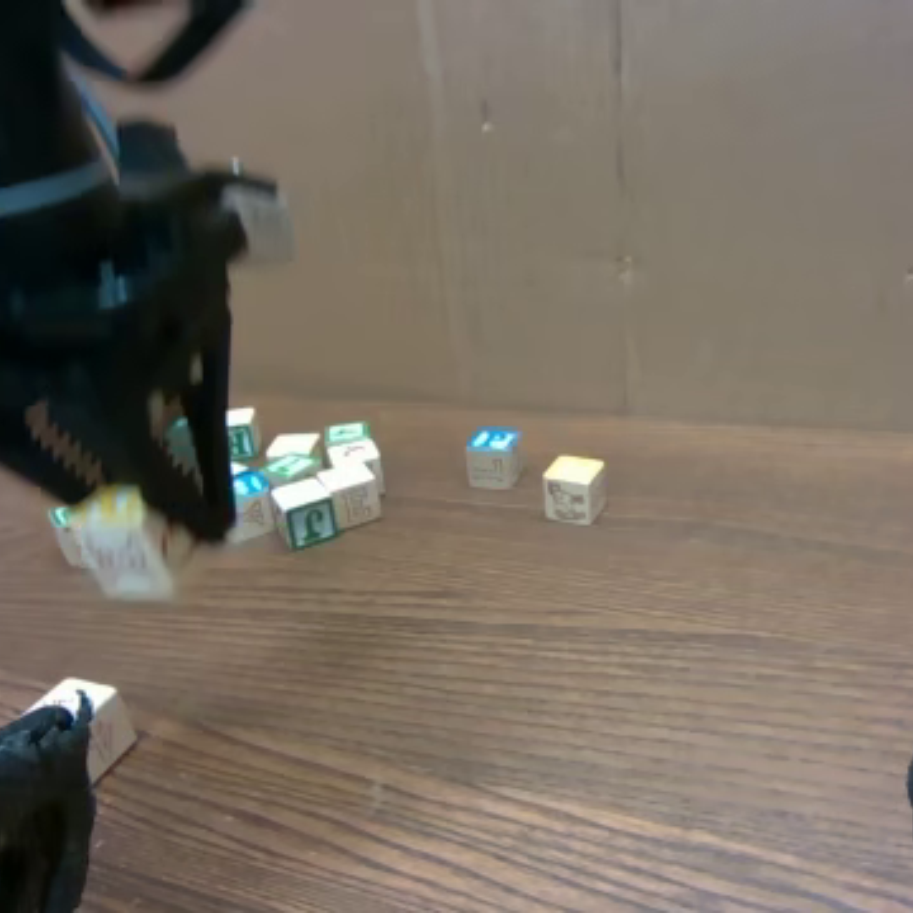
[request] If a scanner read the photo column by column starting from the left, which would it reach first: the spoon-marked cube near 305,505 or the pale cube near 112,734?
A: the pale cube B: the spoon-marked cube
[reply] A
[request] In the camera image, which way should you not move to go from the spoon-marked cube near 305,505 toward the small cube near 574,478, right or left?
A: right B: left
[reply] B
[request] Would the pale cube near 112,734 mostly fit inside a crop of the image's right half?
A: no B: yes
[reply] A
